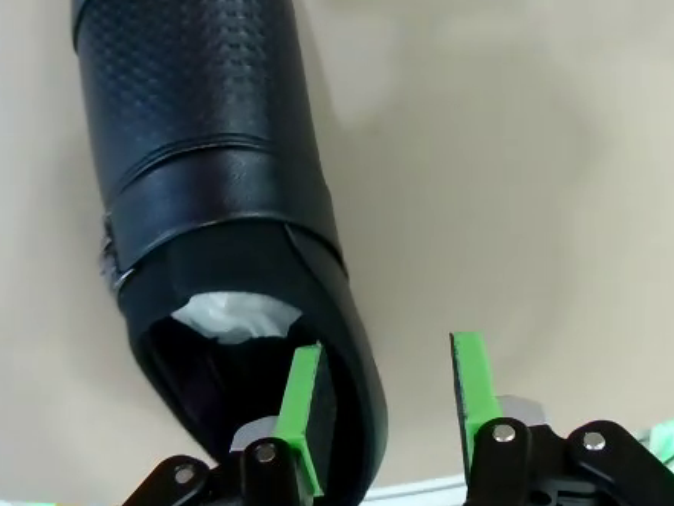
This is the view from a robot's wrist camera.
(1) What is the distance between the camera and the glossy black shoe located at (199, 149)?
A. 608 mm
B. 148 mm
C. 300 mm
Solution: B. 148 mm
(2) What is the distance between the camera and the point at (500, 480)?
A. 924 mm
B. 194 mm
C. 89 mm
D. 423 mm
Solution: C. 89 mm
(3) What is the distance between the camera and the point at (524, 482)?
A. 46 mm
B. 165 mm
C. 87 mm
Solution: C. 87 mm
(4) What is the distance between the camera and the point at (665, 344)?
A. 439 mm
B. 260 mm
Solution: B. 260 mm
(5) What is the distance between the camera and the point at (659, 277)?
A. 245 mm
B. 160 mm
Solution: A. 245 mm
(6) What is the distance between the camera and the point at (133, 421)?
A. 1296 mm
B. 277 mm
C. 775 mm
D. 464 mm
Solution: B. 277 mm
